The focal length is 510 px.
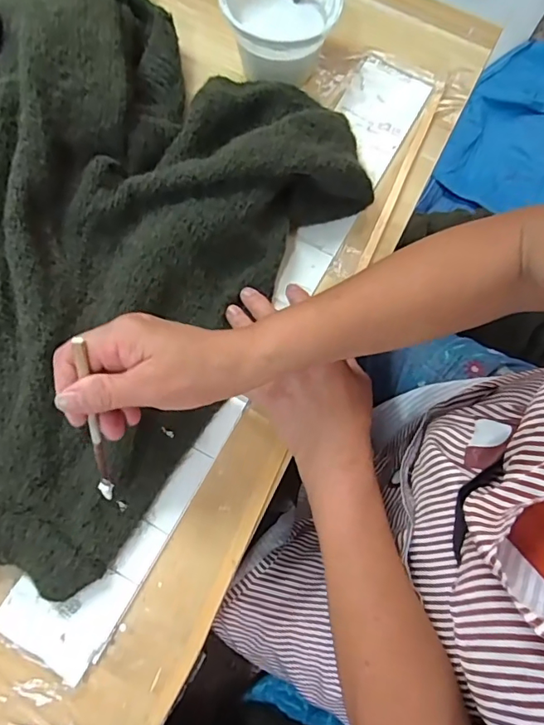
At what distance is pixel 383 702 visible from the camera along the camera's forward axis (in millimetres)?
306

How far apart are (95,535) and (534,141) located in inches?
59.57

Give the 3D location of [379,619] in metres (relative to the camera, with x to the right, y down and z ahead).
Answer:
(0.072, 0.173, 0.331)

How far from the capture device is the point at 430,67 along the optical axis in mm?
564

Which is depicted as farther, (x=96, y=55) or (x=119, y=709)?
(x=96, y=55)

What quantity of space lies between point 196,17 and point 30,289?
0.366 metres

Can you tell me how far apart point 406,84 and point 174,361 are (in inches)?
16.59

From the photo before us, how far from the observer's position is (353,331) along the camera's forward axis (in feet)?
1.192

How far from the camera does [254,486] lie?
40.8 cm

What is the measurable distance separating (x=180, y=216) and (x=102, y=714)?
37.7 centimetres

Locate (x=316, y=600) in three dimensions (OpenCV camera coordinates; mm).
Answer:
(42, 224, 466)

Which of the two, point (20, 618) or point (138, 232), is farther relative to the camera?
point (138, 232)

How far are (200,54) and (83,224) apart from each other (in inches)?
9.91

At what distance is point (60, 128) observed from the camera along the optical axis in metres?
0.434

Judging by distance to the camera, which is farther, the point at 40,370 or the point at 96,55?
the point at 96,55

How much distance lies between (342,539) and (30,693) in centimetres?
24.1

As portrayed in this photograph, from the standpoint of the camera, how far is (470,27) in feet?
1.903

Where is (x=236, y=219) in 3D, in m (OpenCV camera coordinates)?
(-0.028, -0.116, 0.433)

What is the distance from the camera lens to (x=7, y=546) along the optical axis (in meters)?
0.362

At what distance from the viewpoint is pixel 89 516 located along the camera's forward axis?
37.8 centimetres

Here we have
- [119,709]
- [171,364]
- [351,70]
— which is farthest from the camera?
[351,70]

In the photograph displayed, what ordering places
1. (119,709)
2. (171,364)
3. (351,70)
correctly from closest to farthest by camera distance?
(171,364) < (119,709) < (351,70)

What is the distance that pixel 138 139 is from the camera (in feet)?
1.533
